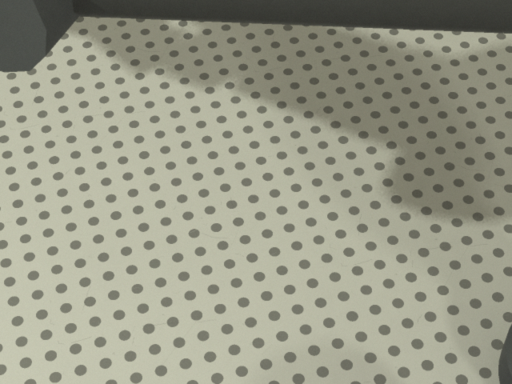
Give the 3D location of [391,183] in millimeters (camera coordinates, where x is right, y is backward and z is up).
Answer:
(101, -754, 6)

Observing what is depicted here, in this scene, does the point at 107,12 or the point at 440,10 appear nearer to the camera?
the point at 440,10

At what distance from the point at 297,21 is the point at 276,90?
0.386 m

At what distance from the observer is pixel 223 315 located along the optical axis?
2.249 ft

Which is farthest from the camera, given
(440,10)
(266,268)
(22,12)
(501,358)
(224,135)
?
(224,135)

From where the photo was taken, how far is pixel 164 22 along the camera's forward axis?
86.6 centimetres

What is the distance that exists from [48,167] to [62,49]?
12.8 centimetres

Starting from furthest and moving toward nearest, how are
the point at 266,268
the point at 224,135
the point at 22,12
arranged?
the point at 224,135, the point at 266,268, the point at 22,12

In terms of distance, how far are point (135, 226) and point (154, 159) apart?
63 millimetres

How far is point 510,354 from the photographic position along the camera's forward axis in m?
0.627

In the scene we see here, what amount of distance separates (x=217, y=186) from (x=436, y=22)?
366 millimetres

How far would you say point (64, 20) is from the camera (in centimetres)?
44.7

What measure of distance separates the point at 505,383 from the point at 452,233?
12.9 centimetres

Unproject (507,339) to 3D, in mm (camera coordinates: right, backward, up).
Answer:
(157, -635, -92)

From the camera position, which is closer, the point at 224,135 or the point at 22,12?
the point at 22,12

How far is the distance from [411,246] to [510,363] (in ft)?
0.408

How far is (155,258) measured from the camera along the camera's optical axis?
2.347 feet

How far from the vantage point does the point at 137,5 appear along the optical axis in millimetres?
438

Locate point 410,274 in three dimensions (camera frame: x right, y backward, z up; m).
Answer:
(0.107, -0.704, -0.057)

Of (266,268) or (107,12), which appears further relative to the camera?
(266,268)

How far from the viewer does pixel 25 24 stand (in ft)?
1.432

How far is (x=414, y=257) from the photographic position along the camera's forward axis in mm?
713

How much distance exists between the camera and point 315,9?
41.6cm
